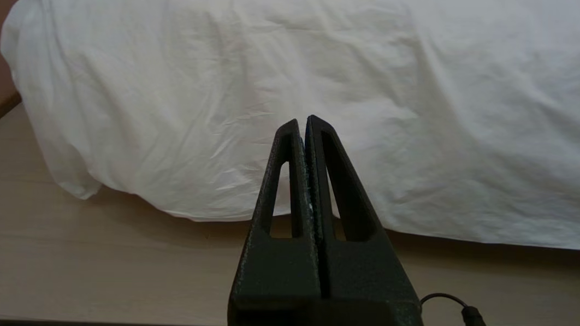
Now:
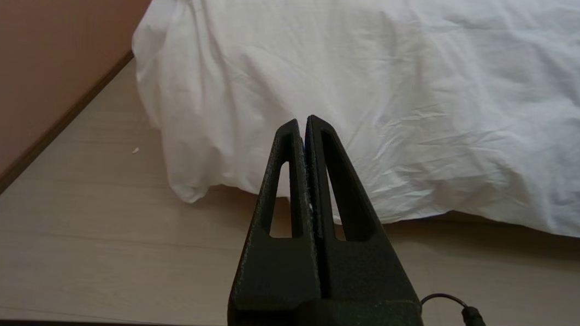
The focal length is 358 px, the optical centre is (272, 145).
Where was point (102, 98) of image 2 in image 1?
hidden
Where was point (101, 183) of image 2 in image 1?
[12, 180]
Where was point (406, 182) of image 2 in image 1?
[250, 180]
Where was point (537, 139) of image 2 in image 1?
[359, 138]
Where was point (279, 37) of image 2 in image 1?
[115, 38]
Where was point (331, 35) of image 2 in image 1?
[163, 35]
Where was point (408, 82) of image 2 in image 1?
[237, 82]
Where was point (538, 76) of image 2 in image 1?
[356, 76]
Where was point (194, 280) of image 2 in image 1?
[75, 275]
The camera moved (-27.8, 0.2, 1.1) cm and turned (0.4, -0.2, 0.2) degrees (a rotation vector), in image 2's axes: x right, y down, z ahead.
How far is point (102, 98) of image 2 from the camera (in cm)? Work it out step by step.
Same point in image 1: hidden, so can't triangulate
Depth ≈ 149.0 cm
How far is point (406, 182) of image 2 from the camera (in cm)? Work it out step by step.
Same point in image 1: (250, 180)
Lens distortion: small
Without the rotation = (250, 180) rotated by (-0.4, 0.2, -0.2) degrees = (251, 183)
Parallax in x = 251 - 406 = -155 px
Pixels from centre = 251 - 272 = -21 px
Depth = (focal length × move right - pixels from centre × move ahead) / parallax = (358 × (-27.8) - (-21) × 1.1) / (-155) = (-9952.4 - (-23.1)) / (-155) = -9929.3 / (-155) = 64.1 cm
